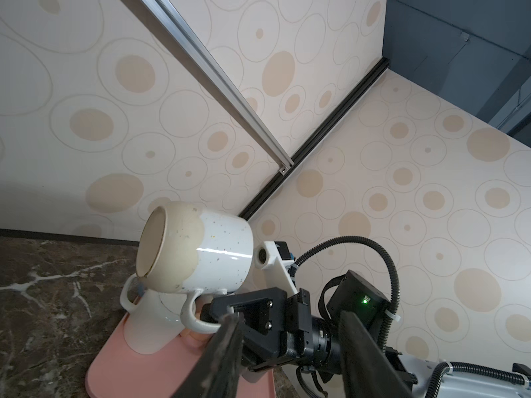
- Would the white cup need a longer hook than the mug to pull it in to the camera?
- Yes.
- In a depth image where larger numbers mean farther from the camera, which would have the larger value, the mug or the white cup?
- The white cup.
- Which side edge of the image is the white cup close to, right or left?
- Left.
